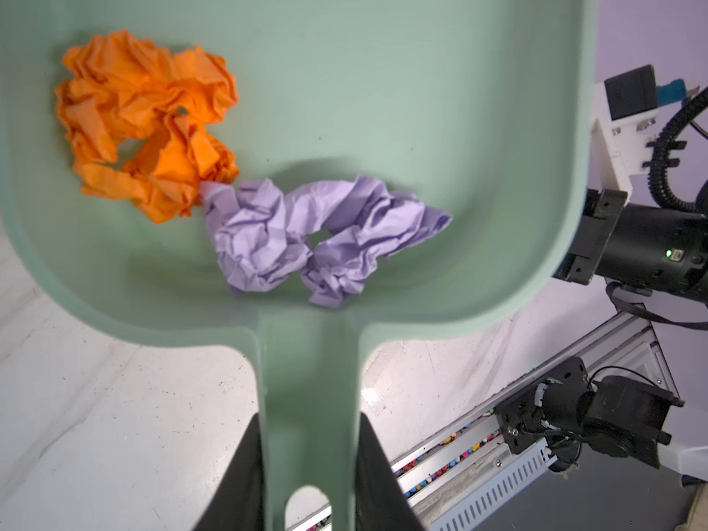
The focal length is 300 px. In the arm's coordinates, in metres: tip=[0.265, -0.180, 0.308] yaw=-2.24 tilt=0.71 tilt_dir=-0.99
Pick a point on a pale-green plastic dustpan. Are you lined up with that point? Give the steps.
Pale-green plastic dustpan: at (435, 96)
Spot straight below the gripper: (308, 434)
Error right in the image ≈ 0.031 m
Error up in the image ≈ 0.096 m
Image right, in the arm's axes = (cos(yaw), sin(yaw)) = (cos(-2.24), sin(-2.24)) = (-0.620, -0.784)
Image up, in the arm's axes = (-sin(yaw), cos(yaw)) = (0.784, -0.620)
Move = error right · image right + error up · image up = 0.031 · (-0.620, -0.784) + 0.096 · (0.784, -0.620) = (0.056, -0.084) m
New position = tip + move = (0.265, -0.180) + (0.056, -0.084) = (0.321, -0.264) m
Length of the move = √(0.056² + (-0.084)²) = 0.101 m
Lined up (within 0.02 m)? 0.101 ≥ 0.02, so no
